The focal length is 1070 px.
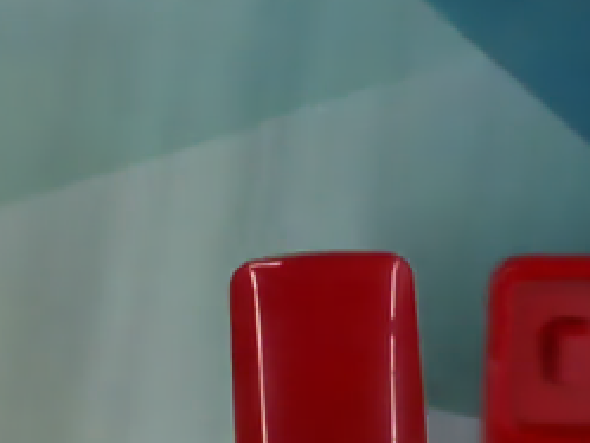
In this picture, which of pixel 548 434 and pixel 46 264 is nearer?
pixel 548 434

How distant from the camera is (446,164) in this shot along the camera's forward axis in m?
0.411

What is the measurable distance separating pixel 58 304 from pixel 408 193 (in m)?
0.141

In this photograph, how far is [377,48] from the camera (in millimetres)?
414

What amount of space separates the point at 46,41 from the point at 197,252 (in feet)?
0.326

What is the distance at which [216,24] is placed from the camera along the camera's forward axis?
41.6cm

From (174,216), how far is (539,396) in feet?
0.501

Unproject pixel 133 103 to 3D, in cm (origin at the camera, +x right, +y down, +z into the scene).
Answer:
(-6.2, -4.5, 41.5)

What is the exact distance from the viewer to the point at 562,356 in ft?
1.174

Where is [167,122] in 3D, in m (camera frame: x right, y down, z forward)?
(-0.049, -0.038, 0.414)

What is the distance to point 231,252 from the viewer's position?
0.411m

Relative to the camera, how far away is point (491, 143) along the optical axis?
0.411m

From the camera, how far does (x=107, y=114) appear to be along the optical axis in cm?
41.5

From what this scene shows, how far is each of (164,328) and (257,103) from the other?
9.3 cm

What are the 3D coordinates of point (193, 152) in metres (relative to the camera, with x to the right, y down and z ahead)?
(-0.039, -0.026, 0.413)

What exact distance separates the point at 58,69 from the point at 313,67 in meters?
0.098

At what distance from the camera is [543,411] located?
0.359 m

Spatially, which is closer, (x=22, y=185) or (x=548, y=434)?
(x=548, y=434)

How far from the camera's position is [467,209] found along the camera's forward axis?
0.410m

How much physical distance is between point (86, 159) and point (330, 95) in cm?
9.7
